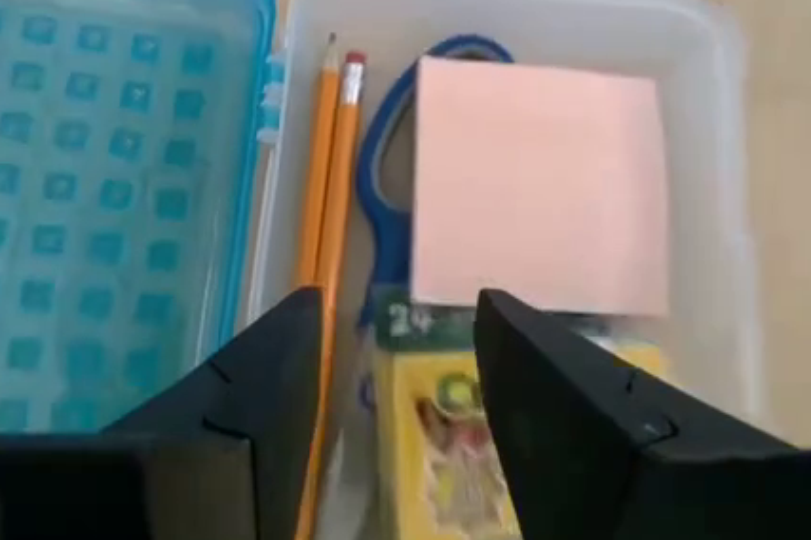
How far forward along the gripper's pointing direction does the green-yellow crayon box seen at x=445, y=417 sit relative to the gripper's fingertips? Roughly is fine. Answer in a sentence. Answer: The along-axis distance from the fingertips to the green-yellow crayon box seen at x=445, y=417 works out to 3 cm.
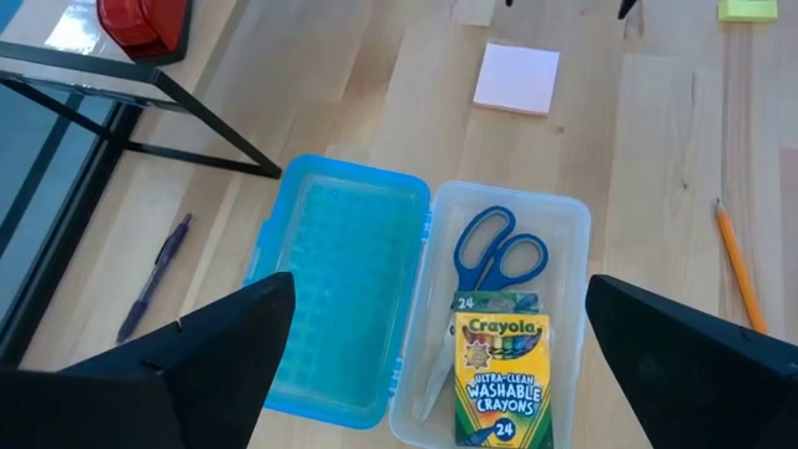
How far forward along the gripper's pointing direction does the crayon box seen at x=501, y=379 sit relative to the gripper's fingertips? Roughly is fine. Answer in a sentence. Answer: The along-axis distance from the fingertips to the crayon box seen at x=501, y=379 works out to 15 cm.
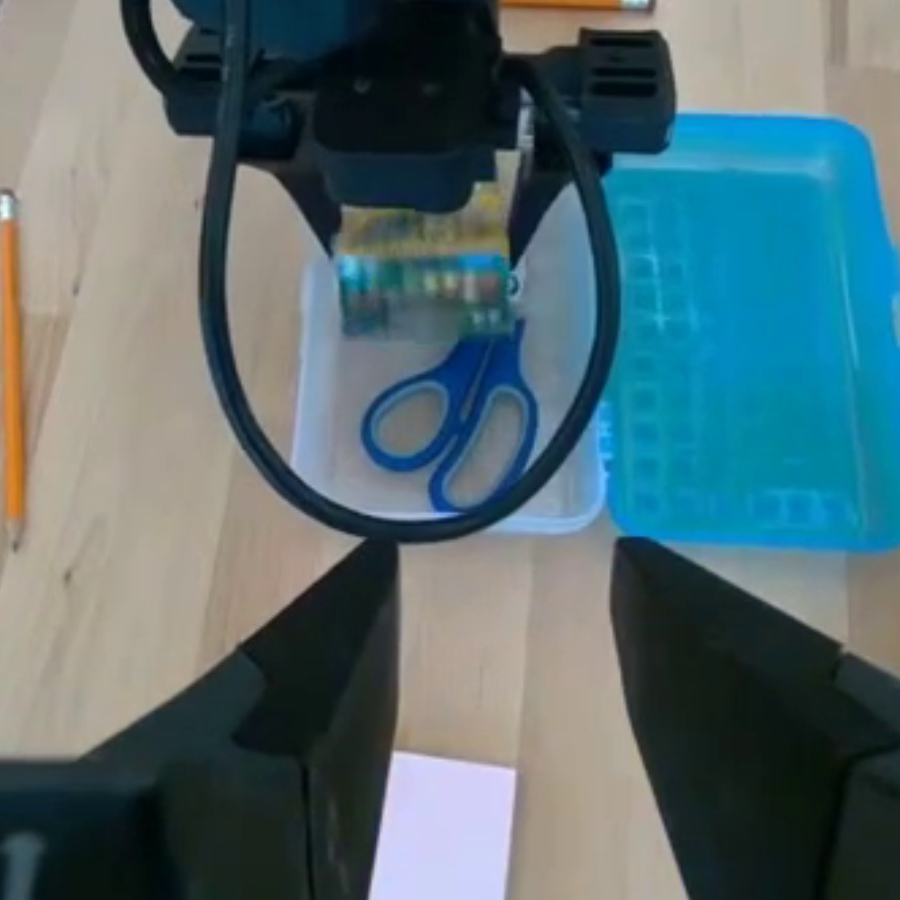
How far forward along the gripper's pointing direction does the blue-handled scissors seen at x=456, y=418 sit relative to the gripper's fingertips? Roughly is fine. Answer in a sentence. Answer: The along-axis distance from the fingertips to the blue-handled scissors seen at x=456, y=418 works out to 29 cm.
